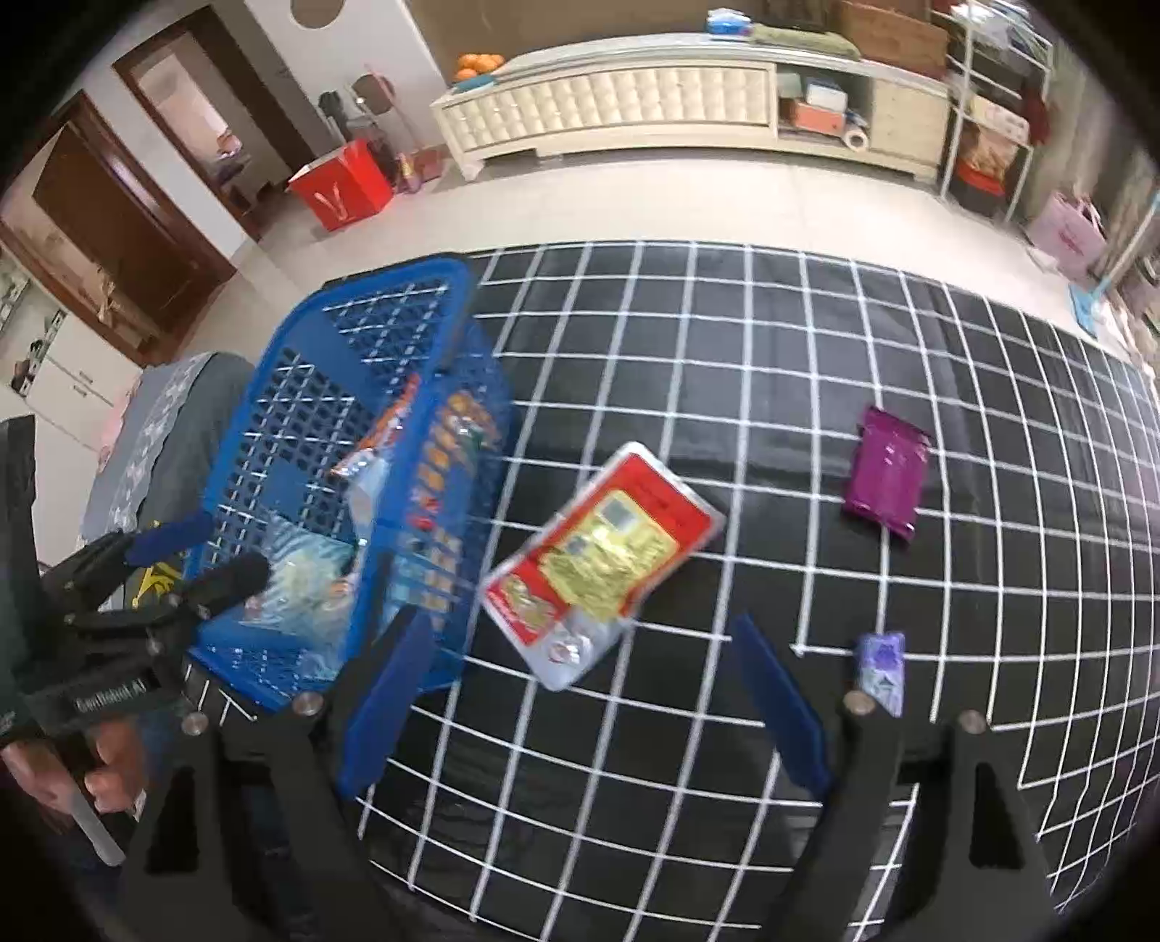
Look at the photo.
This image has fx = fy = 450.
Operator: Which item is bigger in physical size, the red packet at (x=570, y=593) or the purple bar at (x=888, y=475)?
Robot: The red packet
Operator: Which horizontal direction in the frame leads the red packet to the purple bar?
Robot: Right
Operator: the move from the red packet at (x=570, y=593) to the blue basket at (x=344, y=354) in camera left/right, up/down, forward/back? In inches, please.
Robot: 7 inches to the left; 7 inches up; 2 inches forward
